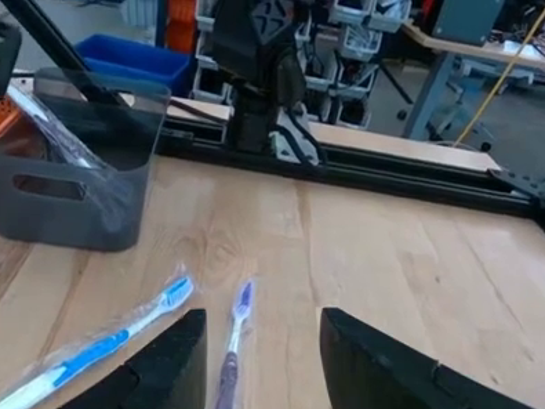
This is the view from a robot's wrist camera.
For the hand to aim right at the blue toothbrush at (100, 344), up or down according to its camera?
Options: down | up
down
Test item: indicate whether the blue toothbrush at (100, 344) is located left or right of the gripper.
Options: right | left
left
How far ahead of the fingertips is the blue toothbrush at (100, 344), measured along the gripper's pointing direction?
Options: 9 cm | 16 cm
16 cm
